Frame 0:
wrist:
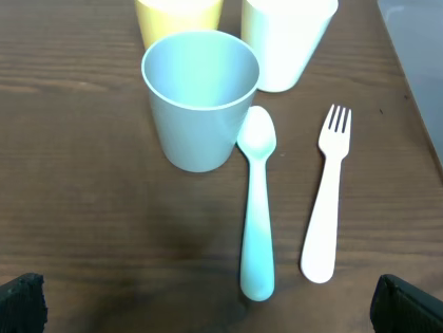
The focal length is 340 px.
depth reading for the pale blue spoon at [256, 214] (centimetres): 25.0
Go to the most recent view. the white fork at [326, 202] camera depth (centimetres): 26.3
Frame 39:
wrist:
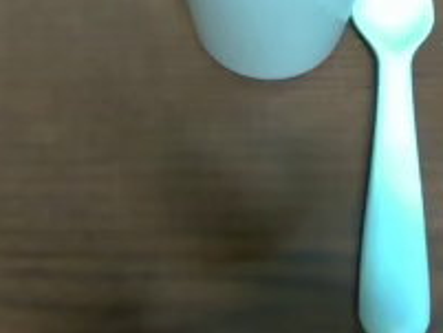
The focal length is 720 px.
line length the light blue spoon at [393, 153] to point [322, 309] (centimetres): 6.0
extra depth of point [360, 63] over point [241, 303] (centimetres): 4.1
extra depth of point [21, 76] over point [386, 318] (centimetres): 4.9
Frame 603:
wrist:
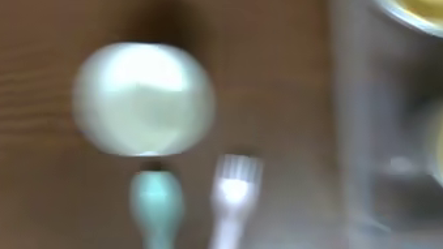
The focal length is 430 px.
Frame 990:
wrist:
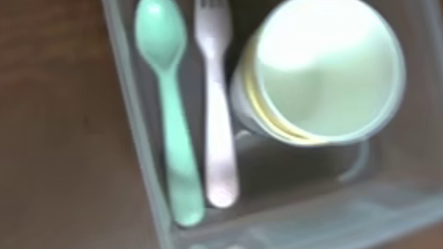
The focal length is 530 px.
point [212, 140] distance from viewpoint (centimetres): 36.8
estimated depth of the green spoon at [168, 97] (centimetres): 35.9
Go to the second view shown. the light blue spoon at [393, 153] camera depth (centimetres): 24.9
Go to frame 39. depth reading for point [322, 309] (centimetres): 23.0
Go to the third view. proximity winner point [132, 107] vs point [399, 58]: point [132, 107]
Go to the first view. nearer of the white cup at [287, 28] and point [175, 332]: point [175, 332]
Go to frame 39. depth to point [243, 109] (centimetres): 26.4
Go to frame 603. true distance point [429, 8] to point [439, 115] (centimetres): 9.7
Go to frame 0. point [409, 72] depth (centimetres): 35.8
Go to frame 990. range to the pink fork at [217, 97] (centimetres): 37.2
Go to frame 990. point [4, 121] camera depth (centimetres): 35.6
